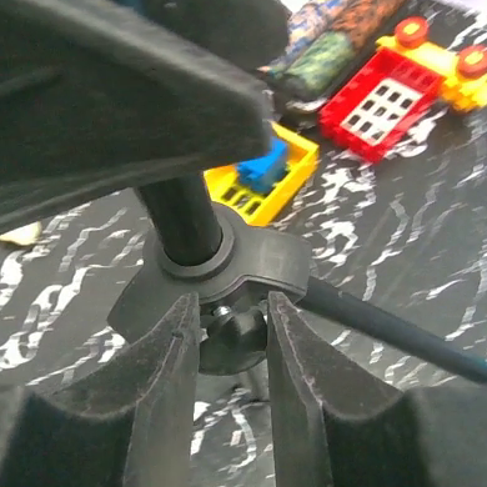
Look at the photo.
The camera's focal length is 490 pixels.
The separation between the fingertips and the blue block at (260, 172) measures 28.2 cm.
